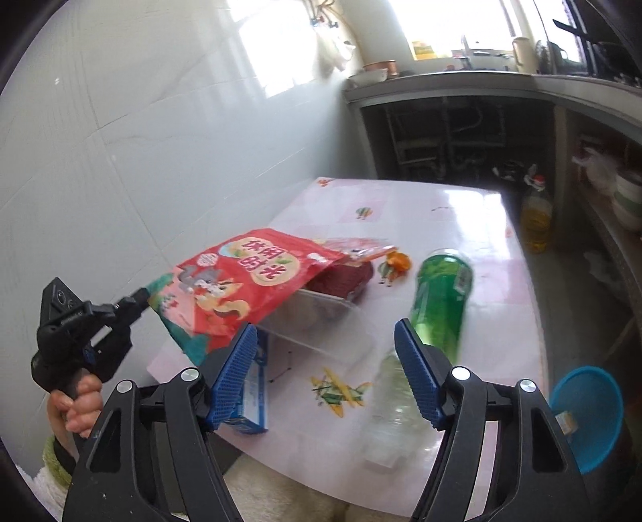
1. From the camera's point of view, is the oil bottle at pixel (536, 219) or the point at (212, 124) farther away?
The oil bottle at pixel (536, 219).
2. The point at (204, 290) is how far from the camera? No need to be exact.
8 inches.
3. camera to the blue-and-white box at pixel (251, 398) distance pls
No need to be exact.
9 inches.
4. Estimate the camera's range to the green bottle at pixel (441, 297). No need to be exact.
9 inches.
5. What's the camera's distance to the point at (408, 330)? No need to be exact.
4 inches.
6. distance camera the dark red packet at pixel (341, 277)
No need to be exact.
12 inches.
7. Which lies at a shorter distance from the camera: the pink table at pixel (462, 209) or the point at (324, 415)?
The point at (324, 415).
